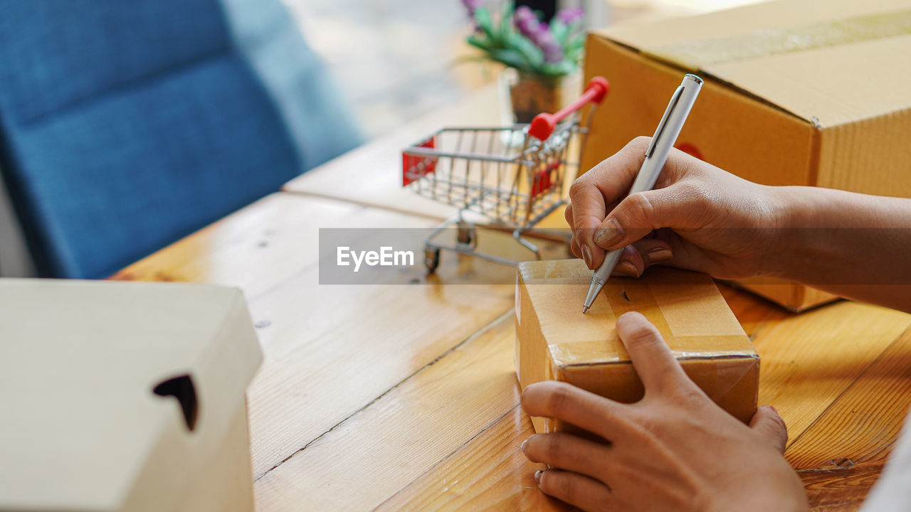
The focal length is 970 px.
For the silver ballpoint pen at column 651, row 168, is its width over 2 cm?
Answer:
no
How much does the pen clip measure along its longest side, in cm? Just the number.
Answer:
3.8
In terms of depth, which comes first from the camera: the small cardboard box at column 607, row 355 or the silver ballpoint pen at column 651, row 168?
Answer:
small cardboard box
